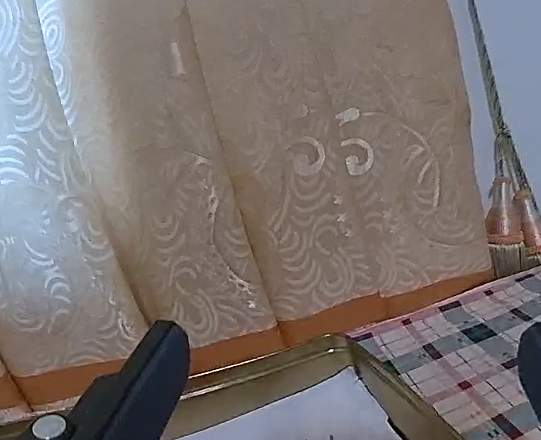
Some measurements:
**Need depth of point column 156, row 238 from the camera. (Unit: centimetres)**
37.5 cm

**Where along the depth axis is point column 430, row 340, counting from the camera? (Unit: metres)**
0.358 m

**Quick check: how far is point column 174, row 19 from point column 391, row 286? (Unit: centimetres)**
27.9 cm

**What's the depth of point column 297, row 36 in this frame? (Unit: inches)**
13.5 in

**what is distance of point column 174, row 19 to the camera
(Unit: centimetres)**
33.3 cm

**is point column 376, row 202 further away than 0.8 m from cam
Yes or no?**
No

